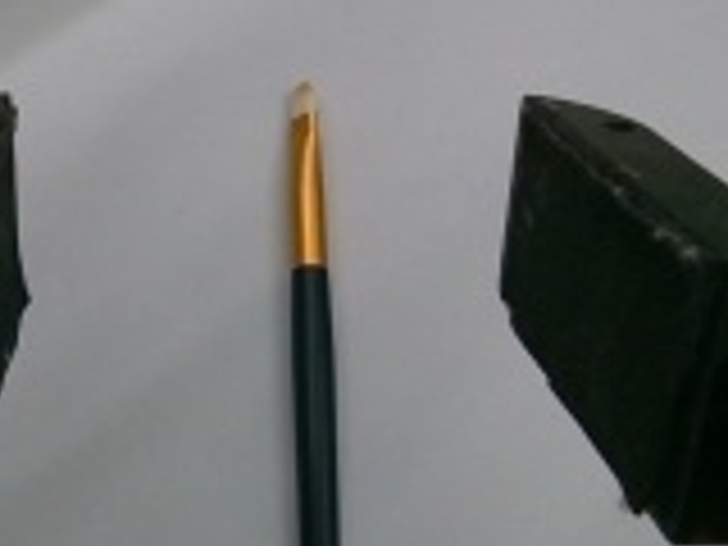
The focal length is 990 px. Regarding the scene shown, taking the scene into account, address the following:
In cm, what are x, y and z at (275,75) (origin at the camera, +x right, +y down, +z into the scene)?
(-2.0, -4.5, 21.9)

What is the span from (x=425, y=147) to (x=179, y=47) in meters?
0.059

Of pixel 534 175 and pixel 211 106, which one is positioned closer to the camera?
pixel 534 175

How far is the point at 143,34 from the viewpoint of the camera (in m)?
0.216

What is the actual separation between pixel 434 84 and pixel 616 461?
5.79 inches

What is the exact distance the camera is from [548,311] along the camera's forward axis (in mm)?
103

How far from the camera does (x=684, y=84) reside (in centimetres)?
24.2

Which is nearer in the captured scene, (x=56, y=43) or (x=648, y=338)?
(x=648, y=338)

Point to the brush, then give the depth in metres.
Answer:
[316,402], 0.192 metres

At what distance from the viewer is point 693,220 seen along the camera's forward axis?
0.084 meters

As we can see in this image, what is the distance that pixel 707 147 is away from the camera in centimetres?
23.7

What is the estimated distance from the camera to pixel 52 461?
181 millimetres

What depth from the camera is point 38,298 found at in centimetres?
19.0

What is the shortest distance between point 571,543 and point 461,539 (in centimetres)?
2.1

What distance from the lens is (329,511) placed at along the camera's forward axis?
18.7cm

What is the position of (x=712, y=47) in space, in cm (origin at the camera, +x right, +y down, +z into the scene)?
(8.2, -5.4, 24.8)

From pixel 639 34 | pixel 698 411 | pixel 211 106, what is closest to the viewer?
pixel 698 411

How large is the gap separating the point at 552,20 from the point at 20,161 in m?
0.129
